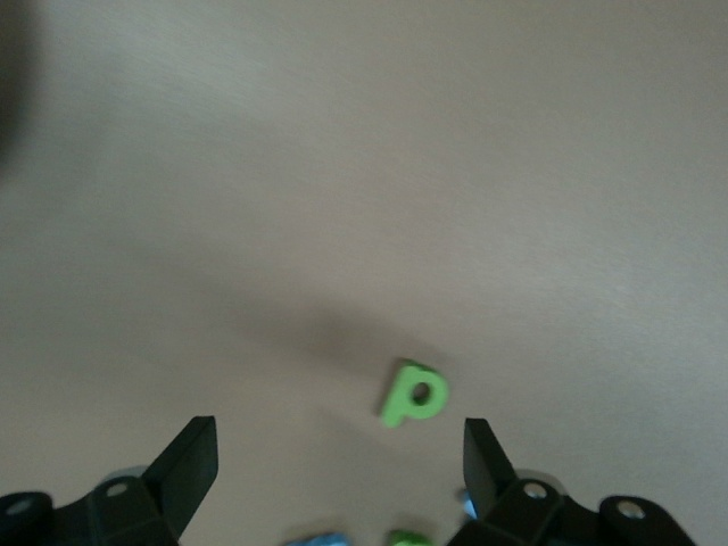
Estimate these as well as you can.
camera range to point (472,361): 0.21m
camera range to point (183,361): 0.21m
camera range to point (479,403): 0.21m
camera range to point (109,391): 0.21m
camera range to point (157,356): 0.21m
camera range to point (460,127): 0.19m
